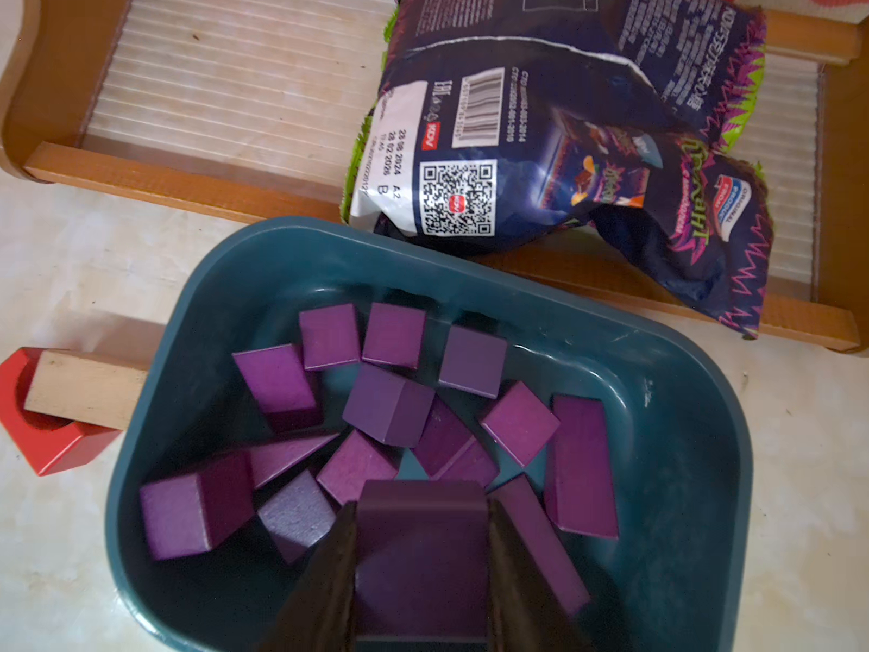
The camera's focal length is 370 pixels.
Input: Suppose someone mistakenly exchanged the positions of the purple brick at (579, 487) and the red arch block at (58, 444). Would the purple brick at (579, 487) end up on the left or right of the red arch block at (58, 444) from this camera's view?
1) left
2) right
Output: 1) left
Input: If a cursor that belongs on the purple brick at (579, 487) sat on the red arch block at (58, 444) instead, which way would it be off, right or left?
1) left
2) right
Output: 1) left
